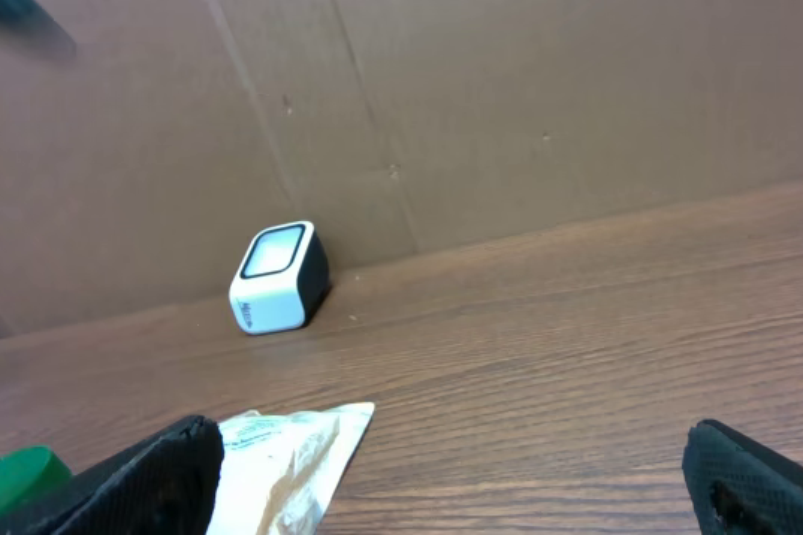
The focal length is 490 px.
Q: As seen by the hand camera, should the hand move up or down to line up on the green-lidded jar at column 30, row 469?
[a] down [b] up
A: [a] down
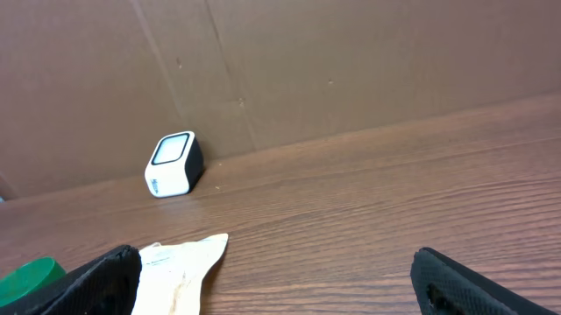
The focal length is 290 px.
Q: As seen by the hand camera, should the hand move up or down to line up on the green-lidded jar at column 39, row 271?
[a] up [b] down
A: [b] down
